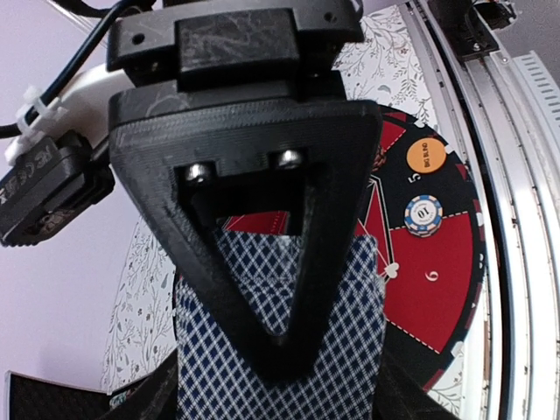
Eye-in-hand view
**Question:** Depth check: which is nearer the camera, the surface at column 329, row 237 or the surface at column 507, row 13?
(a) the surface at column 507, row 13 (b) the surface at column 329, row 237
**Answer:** (b)

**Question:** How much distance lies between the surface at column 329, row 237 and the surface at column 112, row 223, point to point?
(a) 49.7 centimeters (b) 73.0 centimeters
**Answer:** (b)

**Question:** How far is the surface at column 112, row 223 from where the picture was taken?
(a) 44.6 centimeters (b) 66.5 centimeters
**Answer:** (b)

